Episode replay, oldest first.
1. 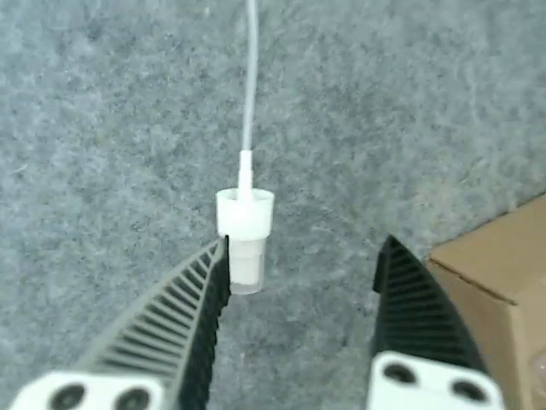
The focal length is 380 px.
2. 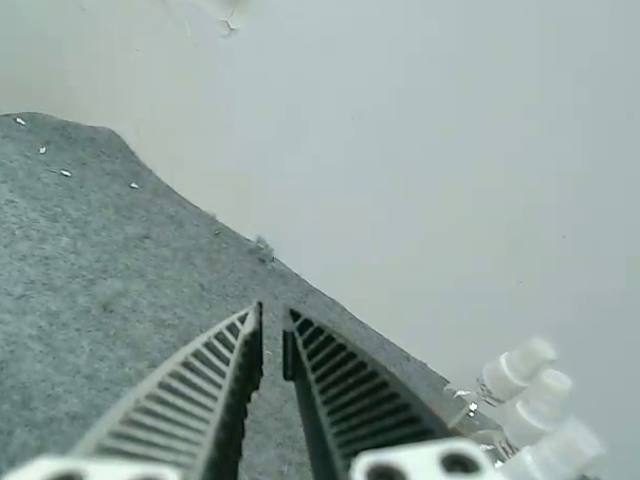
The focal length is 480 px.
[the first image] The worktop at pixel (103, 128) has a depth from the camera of 14.5 centimetres.
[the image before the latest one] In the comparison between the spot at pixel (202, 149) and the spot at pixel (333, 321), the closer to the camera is the spot at pixel (202, 149).
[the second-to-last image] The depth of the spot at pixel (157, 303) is 9.9 centimetres.
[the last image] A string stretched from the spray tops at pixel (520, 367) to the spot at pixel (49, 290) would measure 33.4 centimetres.
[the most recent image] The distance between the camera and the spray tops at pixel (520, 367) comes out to 28.2 centimetres.
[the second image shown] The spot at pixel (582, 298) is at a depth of 46.5 centimetres.
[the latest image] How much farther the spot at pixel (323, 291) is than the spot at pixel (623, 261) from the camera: 14.2 centimetres.
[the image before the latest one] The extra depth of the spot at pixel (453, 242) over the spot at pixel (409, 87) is 2.5 centimetres.
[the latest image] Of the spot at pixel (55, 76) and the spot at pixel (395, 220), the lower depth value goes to the spot at pixel (395, 220).
